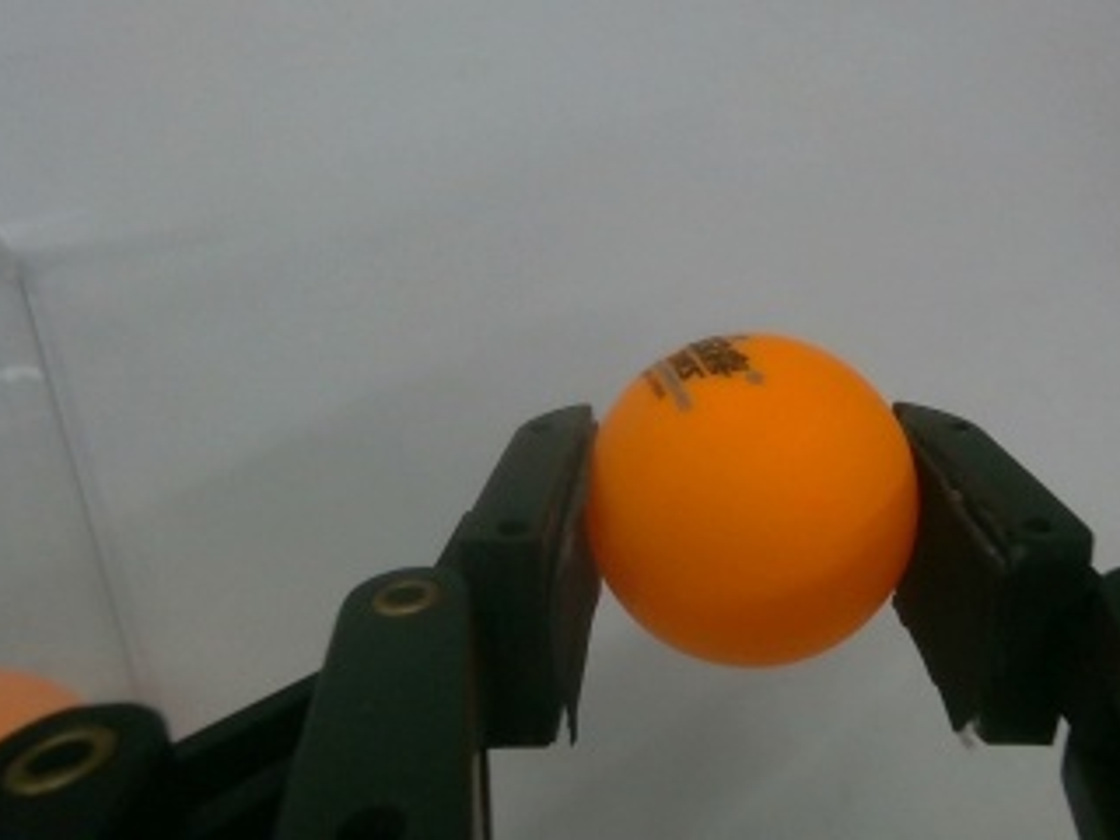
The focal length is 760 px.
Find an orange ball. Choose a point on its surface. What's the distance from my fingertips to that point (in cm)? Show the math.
Where the fingertips would meet: pixel (733, 470), depth ≈ 11.4 cm
Orange ball: pixel (754, 467), depth ≈ 6.7 cm
Ahead = object depth - fingertip depth = 6.7 - 11.4 = -4.7 cm
Right of the fingertips ≈ -0.2 cm
Down from the fingertips ≈ -0.3 cm
Total distance = √(ahead² + right² + down²) = √((-4.7)² + (-0.2)² + (-0.3)²) = 4.7 cm
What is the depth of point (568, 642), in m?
0.079
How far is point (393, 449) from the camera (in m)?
0.170
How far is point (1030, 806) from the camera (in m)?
0.160
